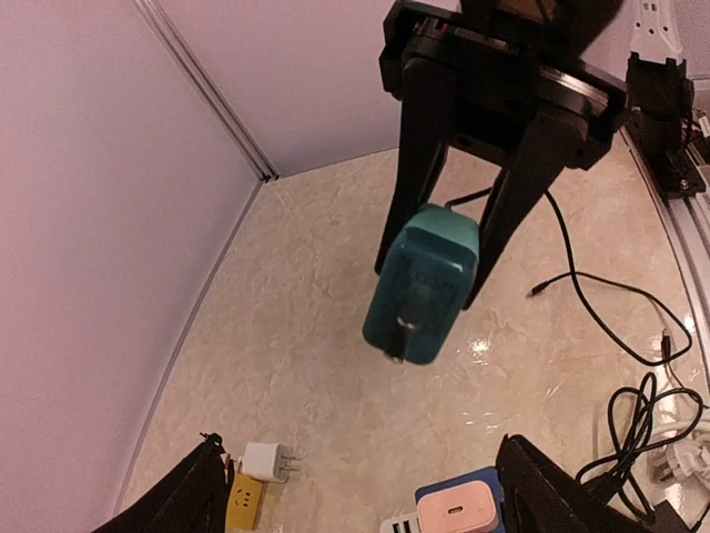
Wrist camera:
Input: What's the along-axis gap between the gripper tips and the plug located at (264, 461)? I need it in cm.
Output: Around 18.1cm
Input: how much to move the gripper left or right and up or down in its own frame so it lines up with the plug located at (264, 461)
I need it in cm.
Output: 9.6cm left, then 25.8cm down
